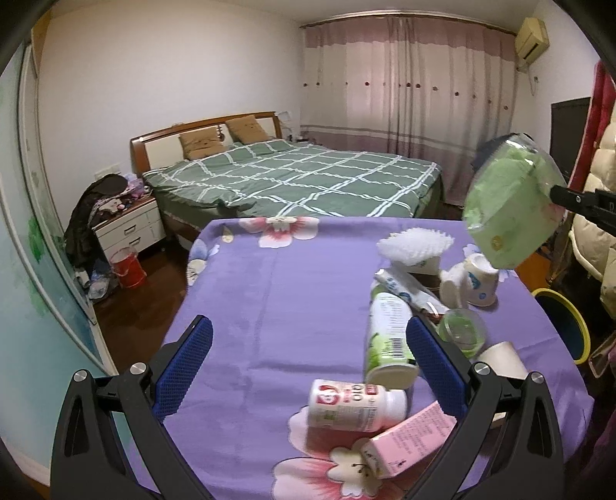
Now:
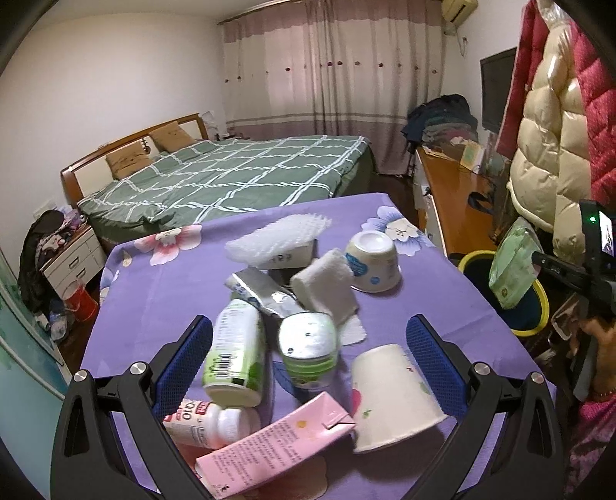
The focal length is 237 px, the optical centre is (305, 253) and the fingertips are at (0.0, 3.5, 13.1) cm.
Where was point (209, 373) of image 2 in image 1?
[383, 354]
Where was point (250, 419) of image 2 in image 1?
[406, 400]
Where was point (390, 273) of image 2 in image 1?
[493, 292]
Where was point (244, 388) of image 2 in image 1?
[416, 368]
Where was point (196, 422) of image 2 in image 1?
[368, 402]
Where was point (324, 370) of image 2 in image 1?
[470, 356]
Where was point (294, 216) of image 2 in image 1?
[420, 229]
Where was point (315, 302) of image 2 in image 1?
[459, 303]
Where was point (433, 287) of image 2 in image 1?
[519, 309]
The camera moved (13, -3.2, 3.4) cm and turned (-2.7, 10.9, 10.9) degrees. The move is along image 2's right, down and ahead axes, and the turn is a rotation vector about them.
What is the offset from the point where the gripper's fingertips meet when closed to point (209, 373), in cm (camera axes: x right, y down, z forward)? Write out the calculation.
Match in image 1: (383, 354)
Lens distortion: too large to triangulate
Depth by eye ≈ 17.1 cm
Right of the camera ≈ -8.1 cm
Down from the camera ≈ 10.2 cm
Offset = (right, down, depth) − fingertips = (-8.1, 10.2, 17.1) − (0.0, 3.5, 13.1) = (-8.1, 6.7, 4.0) cm
Would the fingertips close on that exact spot? no
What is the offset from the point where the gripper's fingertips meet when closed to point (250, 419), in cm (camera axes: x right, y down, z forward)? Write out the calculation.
Match in image 1: (406, 400)
Lens distortion: too large to triangulate
Depth by eye ≈ 17.2 cm
Right of the camera ≈ -5.0 cm
Down from the camera ≈ 15.1 cm
Offset = (right, down, depth) − fingertips = (-5.0, 15.1, 17.2) − (0.0, 3.5, 13.1) = (-5.0, 11.6, 4.1) cm
Would the fingertips close on that exact spot? no
